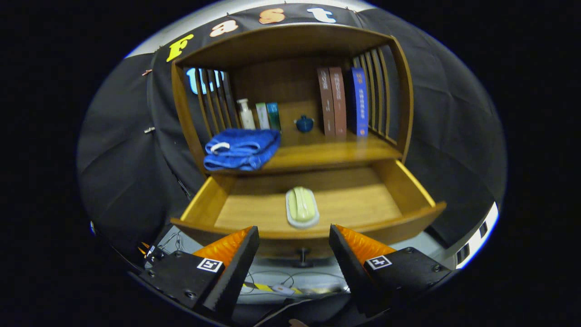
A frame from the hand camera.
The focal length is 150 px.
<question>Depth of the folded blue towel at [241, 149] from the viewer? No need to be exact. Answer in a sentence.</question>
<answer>The folded blue towel at [241, 149] sits about 346 millimeters away.</answer>
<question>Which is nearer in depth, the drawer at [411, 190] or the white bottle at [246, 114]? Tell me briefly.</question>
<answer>The drawer, by the look of it.</answer>
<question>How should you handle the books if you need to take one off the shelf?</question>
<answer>Grip one book by its spine and draw it straight out, steadying the others so they don't topple.</answer>
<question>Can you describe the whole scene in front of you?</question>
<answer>A wooden cabinet with slatted sides stands in front of black cloth, with a blue folded cloth, a pump bottle, a small dark pot-like object and some upright books on its shelf. Below the shelf, an open drawer holds a pale object on a white dish. My two gripper fingers, with orange parts, reach in from the bottom of the view.</answer>
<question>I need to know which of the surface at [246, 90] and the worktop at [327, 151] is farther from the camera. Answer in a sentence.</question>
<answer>It's the surface at [246, 90].</answer>
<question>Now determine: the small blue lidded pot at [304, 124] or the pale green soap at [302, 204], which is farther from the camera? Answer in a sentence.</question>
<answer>The small blue lidded pot lies farther out.</answer>
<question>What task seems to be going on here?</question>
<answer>Possibly putting away or retrieving items using the drawer.</answer>
